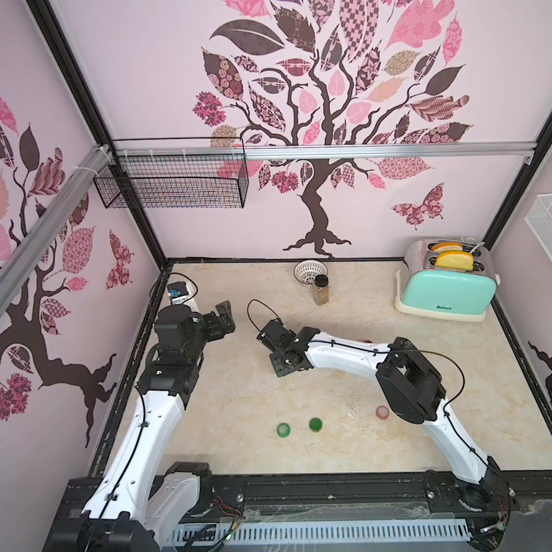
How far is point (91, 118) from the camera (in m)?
0.841
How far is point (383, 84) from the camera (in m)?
0.829
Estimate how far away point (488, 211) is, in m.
1.126
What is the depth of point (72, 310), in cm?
80.1
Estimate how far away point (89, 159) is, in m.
0.844
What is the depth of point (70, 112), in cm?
81.0
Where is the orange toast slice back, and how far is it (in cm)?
(443, 246), 98.5 cm
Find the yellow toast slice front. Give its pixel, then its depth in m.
(459, 260), 0.953 m
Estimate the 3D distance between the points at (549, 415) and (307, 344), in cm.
74.0
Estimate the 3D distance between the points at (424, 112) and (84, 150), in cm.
89.1
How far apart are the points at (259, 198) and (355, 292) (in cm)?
44.6
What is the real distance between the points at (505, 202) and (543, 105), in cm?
28.3
